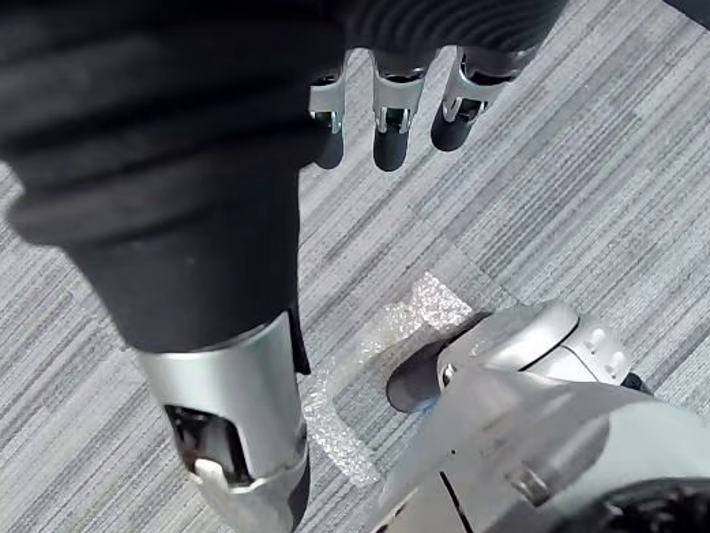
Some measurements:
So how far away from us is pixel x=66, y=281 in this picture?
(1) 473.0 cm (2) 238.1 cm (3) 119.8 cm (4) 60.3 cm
4
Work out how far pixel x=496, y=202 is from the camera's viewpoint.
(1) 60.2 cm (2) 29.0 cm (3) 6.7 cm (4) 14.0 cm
1
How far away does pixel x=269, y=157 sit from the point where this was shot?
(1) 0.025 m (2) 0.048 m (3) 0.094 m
2
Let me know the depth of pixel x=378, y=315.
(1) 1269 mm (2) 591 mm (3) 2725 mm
2
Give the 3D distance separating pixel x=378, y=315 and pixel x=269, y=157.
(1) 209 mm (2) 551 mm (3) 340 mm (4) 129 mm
2
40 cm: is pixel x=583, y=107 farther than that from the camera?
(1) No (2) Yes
2
